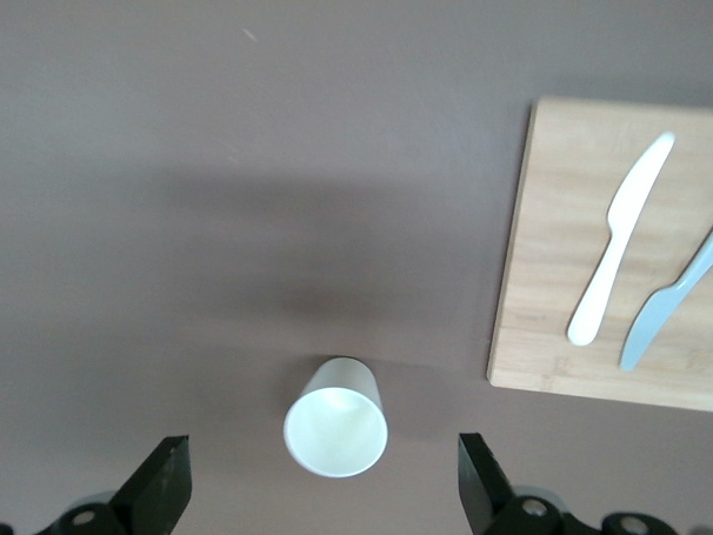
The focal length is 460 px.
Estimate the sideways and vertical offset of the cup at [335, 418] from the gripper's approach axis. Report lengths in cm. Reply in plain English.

It's 0.3 centimetres to the left and 8.8 centimetres down in the gripper's frame.

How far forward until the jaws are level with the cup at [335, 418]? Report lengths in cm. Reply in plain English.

Approx. 21.9 centimetres.

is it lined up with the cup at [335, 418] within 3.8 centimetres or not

No

